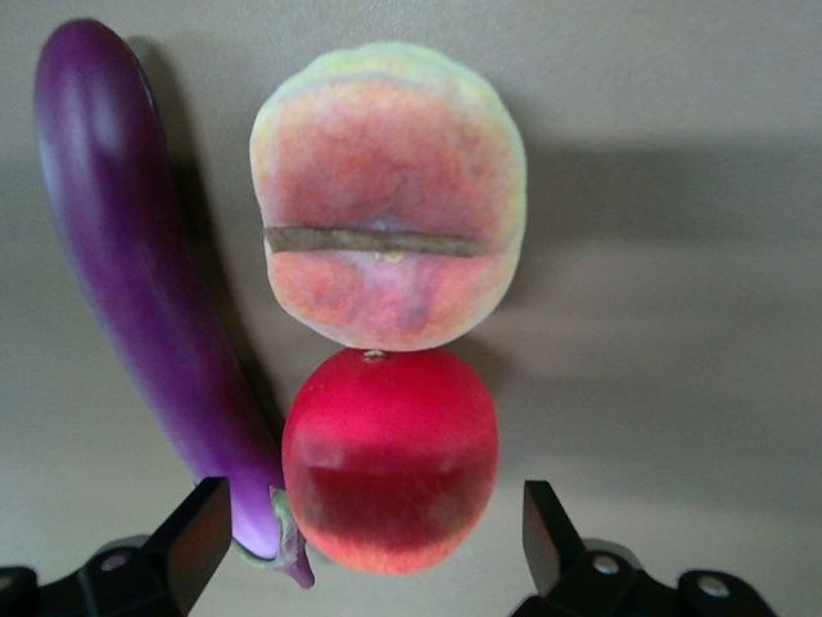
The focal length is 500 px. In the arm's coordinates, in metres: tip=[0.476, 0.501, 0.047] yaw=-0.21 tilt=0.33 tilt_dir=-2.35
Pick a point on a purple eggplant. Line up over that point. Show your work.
Purple eggplant: at (135, 284)
Spot straight below the gripper: (381, 491)
Gap right in the image ≈ -0.090 m
Gap up in the image ≈ 0.062 m
Image right, in the arm's axes = (cos(yaw), sin(yaw)) = (cos(-0.21), sin(-0.21)) = (0.978, -0.208)
Image up, in the arm's axes = (-sin(yaw), cos(yaw)) = (0.208, 0.978)
Move = gap right × image right + gap up × image up = -0.090 × (0.978, -0.208) + 0.062 × (0.208, 0.978) = (-0.075, 0.079) m
Target = tip + move = (0.476, 0.501) + (-0.075, 0.079) = (0.401, 0.580) m
Distance to move = √((-0.075)² + 0.079²) = 0.109 m
Lined up before moving (within 0.02 m)? 0.109 ≥ 0.02, so no
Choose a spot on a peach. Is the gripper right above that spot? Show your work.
Peach: at (387, 193)
Spot straight below the gripper: (381, 491)
Gap right in the image ≈ 0.008 m
Gap up in the image ≈ 0.100 m
Image right, in the arm's axes = (cos(yaw), sin(yaw)) = (cos(-0.21), sin(-0.21)) = (0.978, -0.208)
Image up, in the arm's axes = (-sin(yaw), cos(yaw)) = (0.208, 0.978)
Move = gap right × image right + gap up × image up = 0.008 × (0.978, -0.208) + 0.100 × (0.208, 0.978) = (0.029, 0.096) m
Target = tip + move = (0.476, 0.501) + (0.029, 0.096) = (0.505, 0.597) m
Distance to move = √(0.029² + 0.096²) = 0.100 m
Lined up (within 0.02 m)? 0.100 ≥ 0.02, so no
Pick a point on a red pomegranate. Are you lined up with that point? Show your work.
Red pomegranate: at (388, 477)
Spot straight below the gripper: (381, 491)
Gap right in the image ≈ 0.005 m
Gap up in the image ≈ 0.018 m
Image right, in the arm's axes = (cos(yaw), sin(yaw)) = (cos(-0.21), sin(-0.21)) = (0.978, -0.208)
Image up, in the arm's axes = (-sin(yaw), cos(yaw)) = (0.208, 0.978)
Move = gap right × image right + gap up × image up = 0.005 × (0.978, -0.208) + 0.018 × (0.208, 0.978) = (0.009, 0.017) m
Target = tip + move = (0.476, 0.501) + (0.009, 0.017) = (0.485, 0.518) m
Distance to move = √(0.009² + 0.017²) = 0.019 m
Lined up (within 0.02 m)? 0.019 < 0.02, so yes
